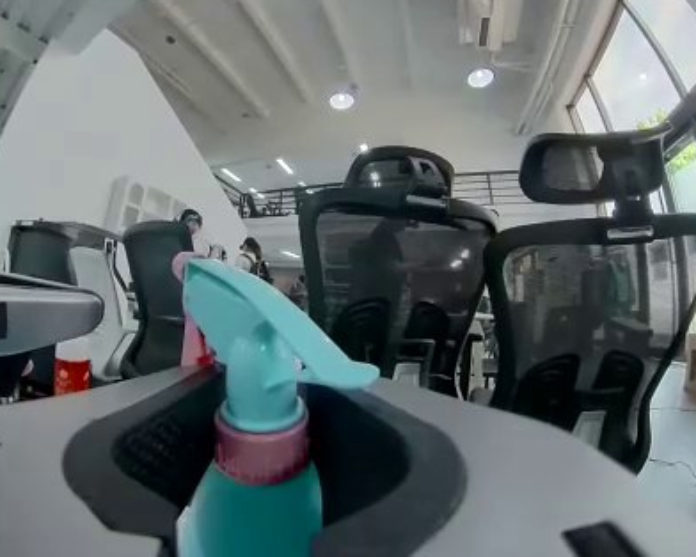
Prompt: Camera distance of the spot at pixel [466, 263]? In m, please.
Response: roughly 0.684 m

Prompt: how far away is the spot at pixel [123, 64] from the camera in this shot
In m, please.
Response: roughly 1.800 m

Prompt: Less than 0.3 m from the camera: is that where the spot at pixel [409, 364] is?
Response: no

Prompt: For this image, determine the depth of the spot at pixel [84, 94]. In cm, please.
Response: roughly 125.3 cm

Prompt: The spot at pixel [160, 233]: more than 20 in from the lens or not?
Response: yes

